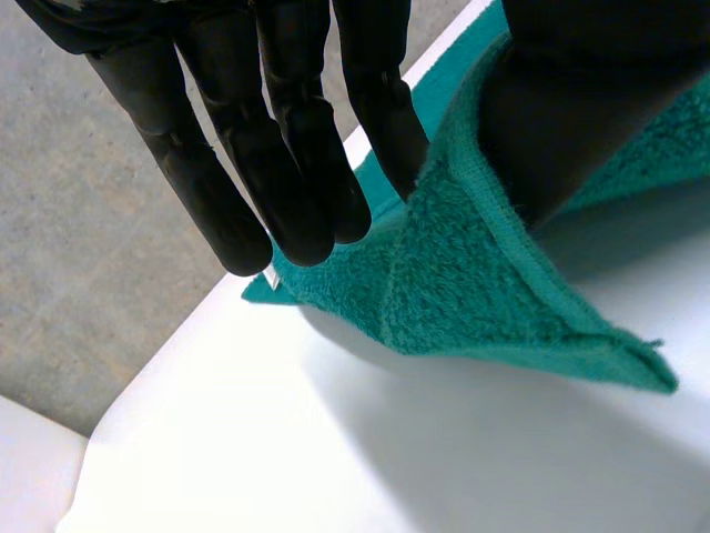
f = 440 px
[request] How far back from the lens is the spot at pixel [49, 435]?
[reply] 48.1 cm
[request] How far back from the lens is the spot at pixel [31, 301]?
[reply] 49.2 cm
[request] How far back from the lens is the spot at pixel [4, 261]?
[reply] 47.5 cm
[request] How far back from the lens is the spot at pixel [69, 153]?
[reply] 48.1 cm
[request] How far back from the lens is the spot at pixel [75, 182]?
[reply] 48.9 cm
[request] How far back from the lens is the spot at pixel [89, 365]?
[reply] 52.9 cm
